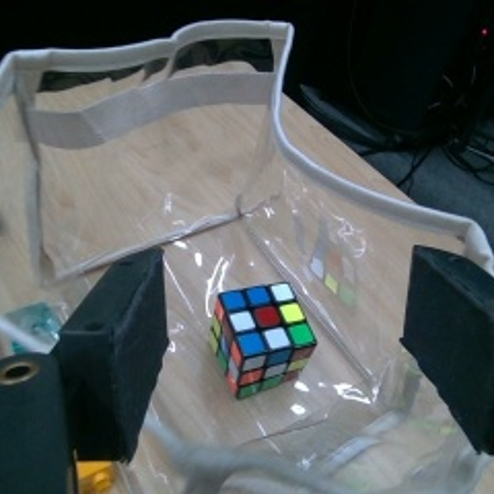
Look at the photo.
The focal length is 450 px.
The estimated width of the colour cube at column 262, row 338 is 72 millimeters.
